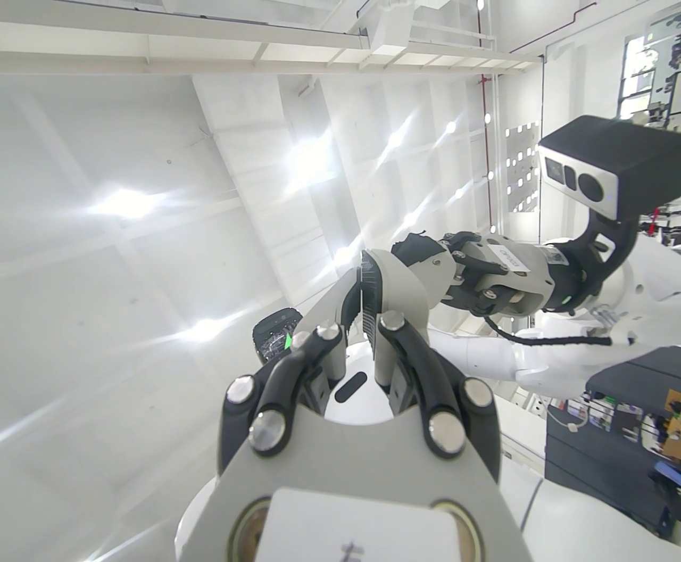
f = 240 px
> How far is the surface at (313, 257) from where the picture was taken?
328.9cm
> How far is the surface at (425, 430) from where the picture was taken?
6.1cm
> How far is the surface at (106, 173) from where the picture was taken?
201.9cm
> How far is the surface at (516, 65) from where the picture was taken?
467.9cm
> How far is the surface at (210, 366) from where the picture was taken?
275.3cm
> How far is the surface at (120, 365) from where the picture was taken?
221.0cm
